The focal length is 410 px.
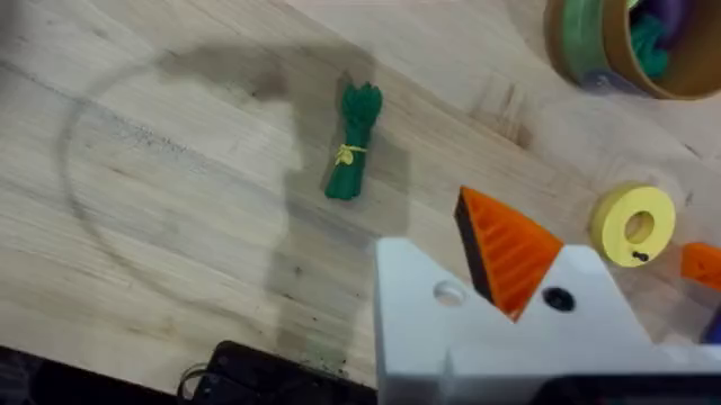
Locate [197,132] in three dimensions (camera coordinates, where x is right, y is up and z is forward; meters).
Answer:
(-0.132, 0.062, 0.339)

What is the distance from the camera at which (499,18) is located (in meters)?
0.380

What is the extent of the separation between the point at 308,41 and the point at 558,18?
0.750ft

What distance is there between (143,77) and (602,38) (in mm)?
361

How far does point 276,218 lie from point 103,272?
148 mm

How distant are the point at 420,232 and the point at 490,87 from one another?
0.152 metres

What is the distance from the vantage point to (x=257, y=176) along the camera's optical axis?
1.164 feet

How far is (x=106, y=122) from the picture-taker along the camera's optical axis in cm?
32.3

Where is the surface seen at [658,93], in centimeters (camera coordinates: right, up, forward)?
(24.6, 9.2, 33.4)

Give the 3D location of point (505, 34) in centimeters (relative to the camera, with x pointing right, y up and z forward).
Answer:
(13.8, 16.1, 38.3)

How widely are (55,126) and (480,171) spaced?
0.363 m

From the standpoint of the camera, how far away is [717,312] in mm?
489

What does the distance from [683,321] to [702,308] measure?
2.9 centimetres

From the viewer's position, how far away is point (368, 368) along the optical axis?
0.406m

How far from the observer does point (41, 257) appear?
1.079 ft

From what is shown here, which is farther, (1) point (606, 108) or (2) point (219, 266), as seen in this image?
(1) point (606, 108)

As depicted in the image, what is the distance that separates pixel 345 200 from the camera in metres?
0.374

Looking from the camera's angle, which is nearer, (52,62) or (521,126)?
(52,62)

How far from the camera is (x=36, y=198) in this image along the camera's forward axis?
1.055ft

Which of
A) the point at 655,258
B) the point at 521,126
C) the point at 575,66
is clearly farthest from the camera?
the point at 655,258

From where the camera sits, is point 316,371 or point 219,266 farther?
point 316,371

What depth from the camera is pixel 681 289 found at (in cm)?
47.3

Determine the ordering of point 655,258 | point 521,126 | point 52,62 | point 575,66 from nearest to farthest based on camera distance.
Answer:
point 52,62 < point 575,66 < point 521,126 < point 655,258
